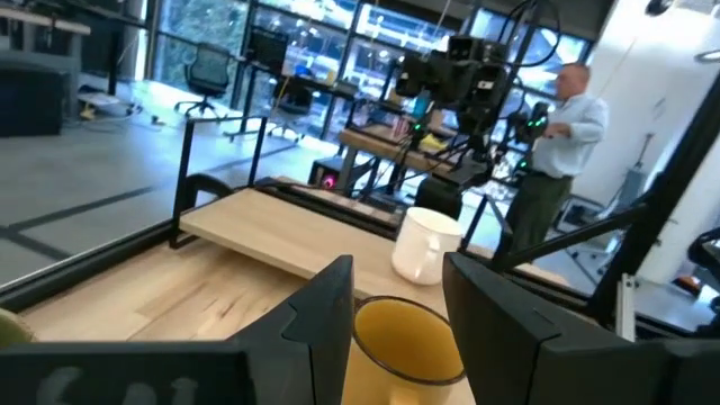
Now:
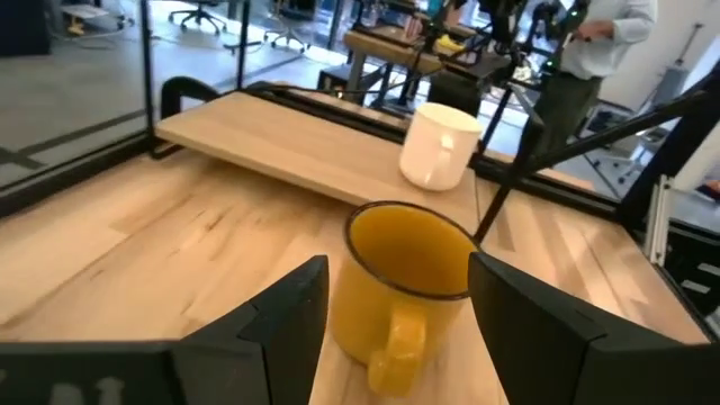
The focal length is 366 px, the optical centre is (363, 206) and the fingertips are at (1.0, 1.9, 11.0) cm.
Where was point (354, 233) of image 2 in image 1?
[358, 323]
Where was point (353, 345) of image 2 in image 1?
out of view
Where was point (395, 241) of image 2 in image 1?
[391, 332]
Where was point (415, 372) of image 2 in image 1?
out of view
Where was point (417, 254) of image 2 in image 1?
[410, 344]
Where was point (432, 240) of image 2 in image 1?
[423, 332]
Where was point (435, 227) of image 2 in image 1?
[426, 321]
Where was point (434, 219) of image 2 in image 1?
[425, 314]
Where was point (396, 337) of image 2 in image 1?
out of view
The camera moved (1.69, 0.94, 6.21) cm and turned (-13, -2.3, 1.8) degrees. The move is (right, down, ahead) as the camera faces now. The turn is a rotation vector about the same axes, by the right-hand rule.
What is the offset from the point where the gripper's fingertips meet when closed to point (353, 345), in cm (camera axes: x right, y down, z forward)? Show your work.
In image 1: out of view, so can't triangulate
Depth ≈ 27.5 cm
Right of the camera = (x − centre x) × depth ÷ focal length = (353 − 363) × 27.5 ÷ 366 = -0.8 cm
Down from the camera = (y − centre y) × depth ÷ focal length = (345 − 206) × 27.5 ÷ 366 = 10.4 cm
Offset = (right, down, depth) − fingertips = (-0.8, 10.4, 27.5) − (1.0, 1.9, 11.0) = (-1.8, 8.5, 16.5) cm
Between the fingers? no
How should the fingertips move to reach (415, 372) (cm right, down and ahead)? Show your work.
In image 1: out of view, so can't triangulate
Depth ≈ 22.6 cm
Right of the camera ≈ 3.2 cm
Down from the camera ≈ 10.4 cm
Offset = (right, down, depth) − fingertips = (3.2, 10.4, 22.6) − (1.0, 1.9, 11.0) = (2.2, 8.5, 11.6) cm
Between the fingers? no
